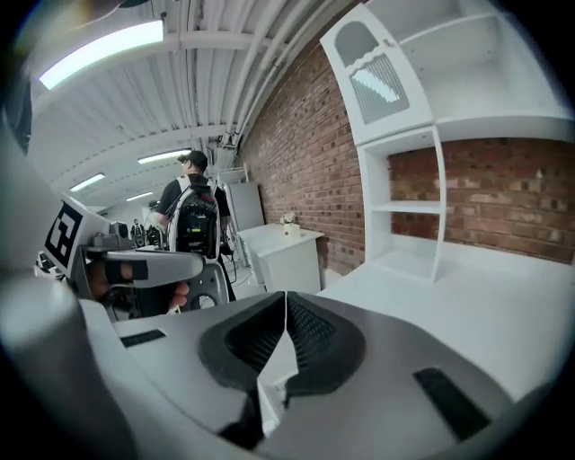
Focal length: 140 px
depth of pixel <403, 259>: 49.8 cm
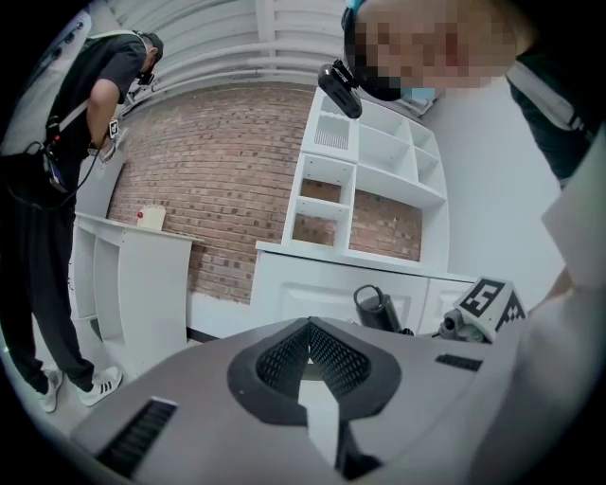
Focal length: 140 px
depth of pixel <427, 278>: 26.6 cm
